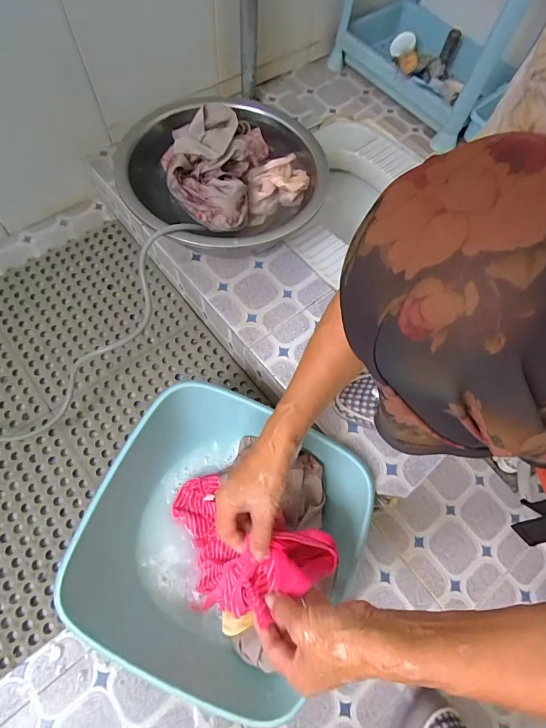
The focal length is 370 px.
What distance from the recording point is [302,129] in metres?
0.620

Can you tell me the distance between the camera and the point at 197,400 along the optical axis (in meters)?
0.512

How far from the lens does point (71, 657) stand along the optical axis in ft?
1.613

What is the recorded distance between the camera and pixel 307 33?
82.1 cm

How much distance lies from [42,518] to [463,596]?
631 mm

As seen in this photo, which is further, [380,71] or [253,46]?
[380,71]

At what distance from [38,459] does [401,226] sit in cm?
64.0

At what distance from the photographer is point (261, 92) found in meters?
0.819

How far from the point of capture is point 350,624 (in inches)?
12.26

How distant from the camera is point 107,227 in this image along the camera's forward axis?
0.770 metres

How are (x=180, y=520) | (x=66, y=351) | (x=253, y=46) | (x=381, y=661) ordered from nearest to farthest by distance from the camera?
(x=381, y=661), (x=180, y=520), (x=66, y=351), (x=253, y=46)

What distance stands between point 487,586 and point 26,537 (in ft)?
2.247

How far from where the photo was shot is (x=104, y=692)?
1.566 feet

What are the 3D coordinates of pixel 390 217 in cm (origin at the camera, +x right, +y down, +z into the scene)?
(5.0, -6.3, 15.7)

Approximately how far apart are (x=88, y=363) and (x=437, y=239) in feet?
2.101

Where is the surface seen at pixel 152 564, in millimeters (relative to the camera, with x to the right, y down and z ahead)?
(-168, 281, 516)

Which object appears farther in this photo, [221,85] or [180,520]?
[221,85]

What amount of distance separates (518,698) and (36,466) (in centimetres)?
63.4

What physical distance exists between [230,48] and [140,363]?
619mm

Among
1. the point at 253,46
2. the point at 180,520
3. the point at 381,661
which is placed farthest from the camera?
the point at 253,46

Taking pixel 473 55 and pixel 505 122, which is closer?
pixel 505 122

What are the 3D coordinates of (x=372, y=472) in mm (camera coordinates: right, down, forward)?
(134, 146, 499)

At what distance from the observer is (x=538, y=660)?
0.250 metres
